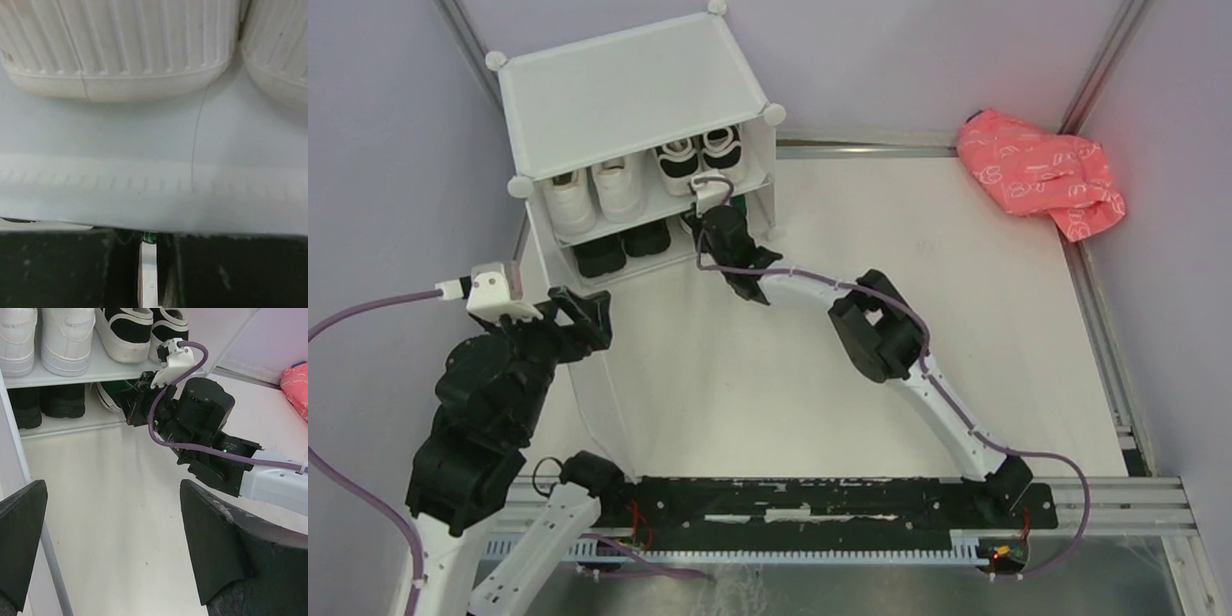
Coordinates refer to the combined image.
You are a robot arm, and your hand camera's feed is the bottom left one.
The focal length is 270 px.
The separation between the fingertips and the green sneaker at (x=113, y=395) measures 41.0 centimetres.
